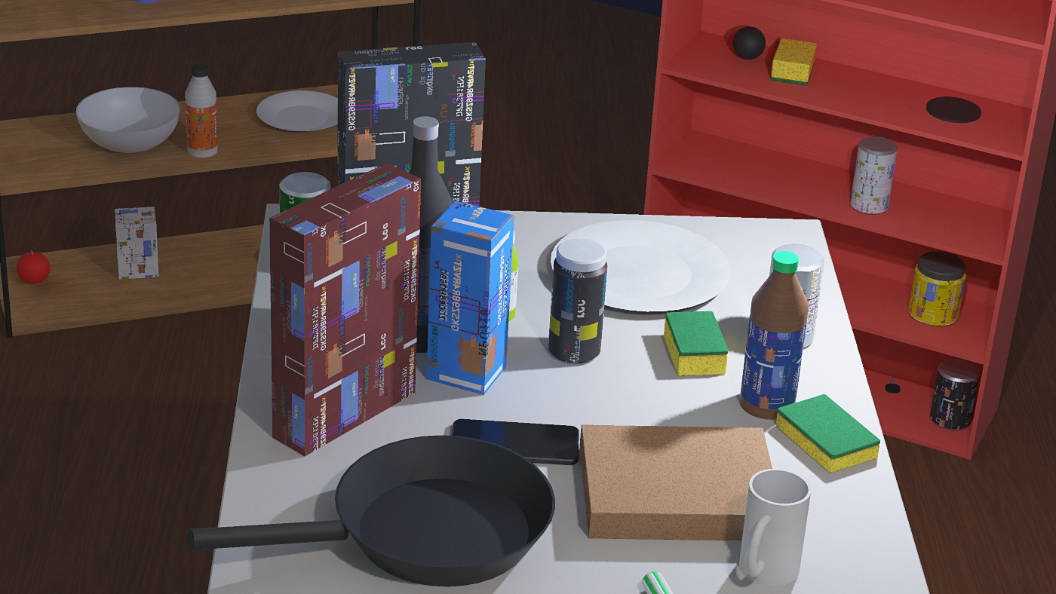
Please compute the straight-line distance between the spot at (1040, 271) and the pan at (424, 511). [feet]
7.6

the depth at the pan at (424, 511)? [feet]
7.9

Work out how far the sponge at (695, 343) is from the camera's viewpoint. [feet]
8.8

